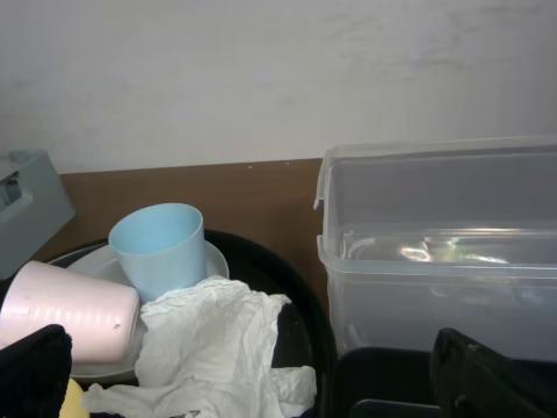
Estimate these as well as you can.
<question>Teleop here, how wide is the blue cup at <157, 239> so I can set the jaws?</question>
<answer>0.07 m</answer>
